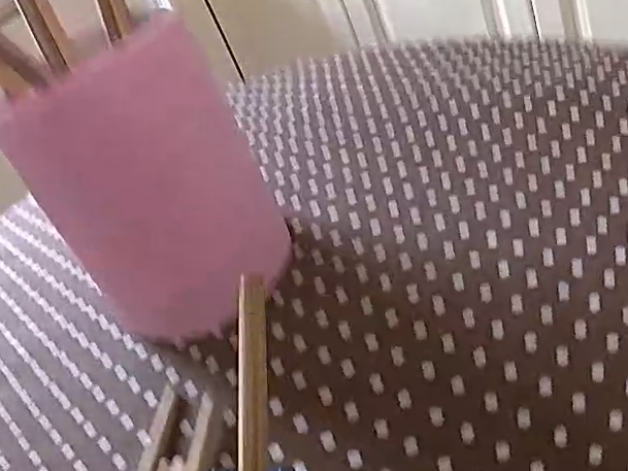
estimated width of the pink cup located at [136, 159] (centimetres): 7.6
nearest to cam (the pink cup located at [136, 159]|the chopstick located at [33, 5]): pink cup
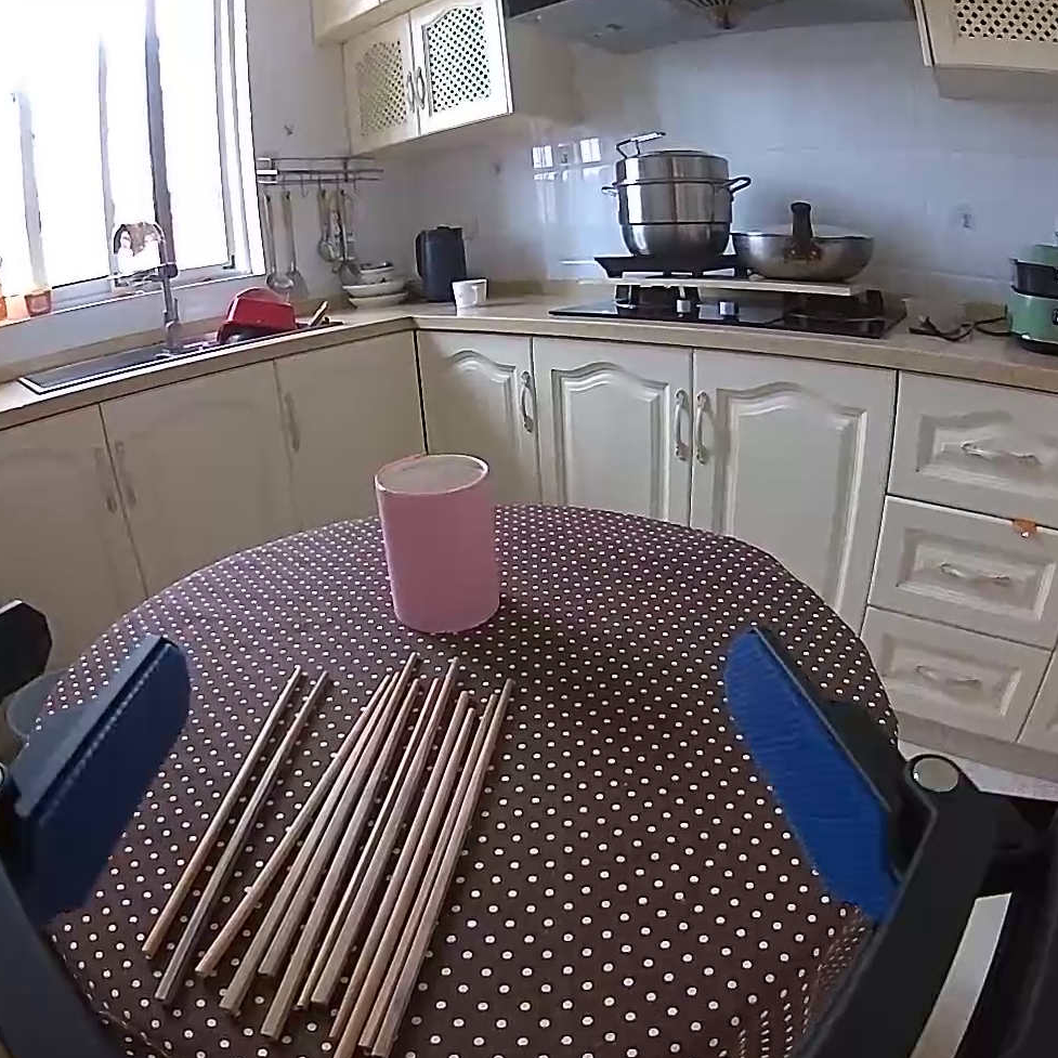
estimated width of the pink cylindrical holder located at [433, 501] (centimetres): 7.9
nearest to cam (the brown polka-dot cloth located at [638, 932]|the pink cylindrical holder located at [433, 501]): brown polka-dot cloth
